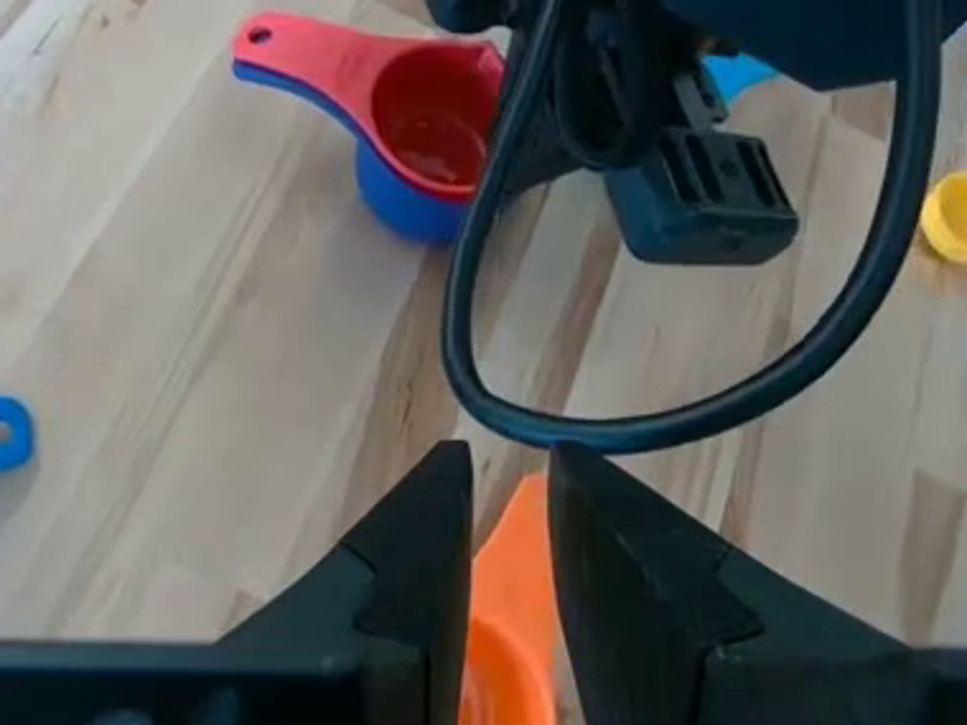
Question: Range to the orange measuring cup at 507,695? Report lengths in inches. Reply in plain English.
Answer: Roughly 11.9 inches from the viewpoint.

Question: To point my fingers straight at the orange measuring cup at 507,695, up or down in my image? Reply in plain English.
Answer: Needs to go down.

